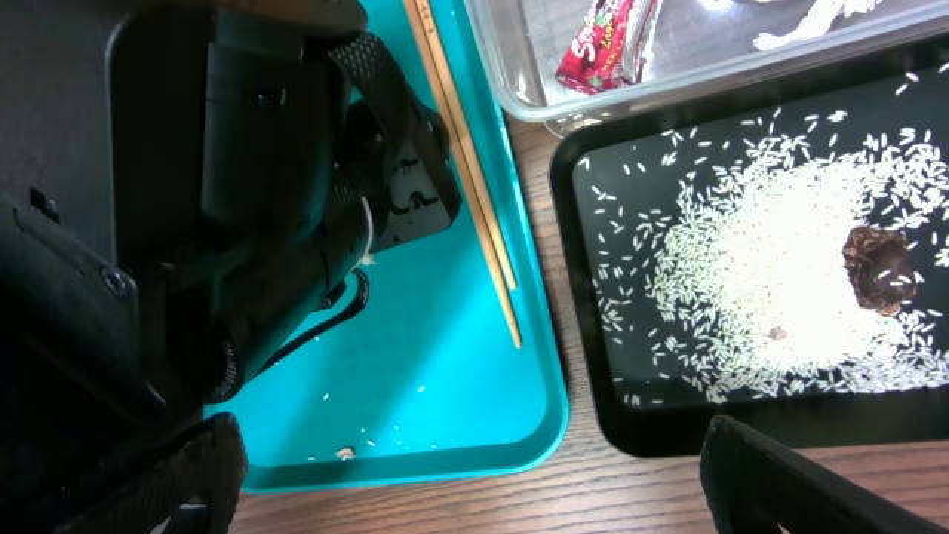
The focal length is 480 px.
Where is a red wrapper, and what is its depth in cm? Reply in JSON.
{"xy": [595, 71], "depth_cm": 26.3}
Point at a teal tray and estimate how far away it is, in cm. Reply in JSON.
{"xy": [452, 398], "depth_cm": 33.4}
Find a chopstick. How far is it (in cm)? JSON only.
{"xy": [426, 34], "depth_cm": 29.7}
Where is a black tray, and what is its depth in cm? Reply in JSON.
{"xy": [816, 420], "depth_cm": 26.8}
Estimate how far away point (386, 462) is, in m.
0.355
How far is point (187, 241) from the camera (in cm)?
10.8
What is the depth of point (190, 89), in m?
0.092
